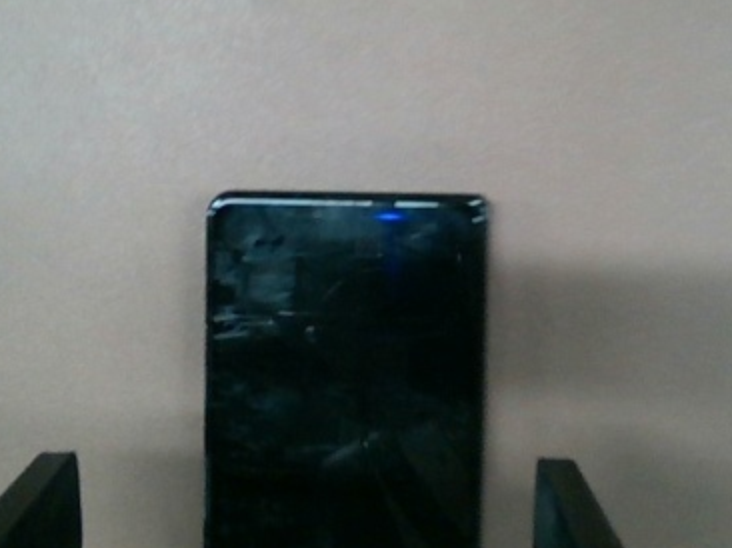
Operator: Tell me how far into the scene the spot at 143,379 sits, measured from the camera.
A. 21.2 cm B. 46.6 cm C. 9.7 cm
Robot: A
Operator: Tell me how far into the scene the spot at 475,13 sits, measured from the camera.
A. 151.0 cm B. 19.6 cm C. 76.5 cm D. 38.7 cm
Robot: B
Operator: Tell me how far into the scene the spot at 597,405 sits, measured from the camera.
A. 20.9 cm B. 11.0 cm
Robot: A
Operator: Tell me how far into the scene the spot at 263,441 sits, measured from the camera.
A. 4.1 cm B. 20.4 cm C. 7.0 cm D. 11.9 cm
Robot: B
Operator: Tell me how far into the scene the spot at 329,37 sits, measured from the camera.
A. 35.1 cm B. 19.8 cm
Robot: B
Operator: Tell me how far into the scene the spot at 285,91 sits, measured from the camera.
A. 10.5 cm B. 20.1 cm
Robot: B
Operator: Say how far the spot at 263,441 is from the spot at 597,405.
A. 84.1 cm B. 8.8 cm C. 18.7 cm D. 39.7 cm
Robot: B
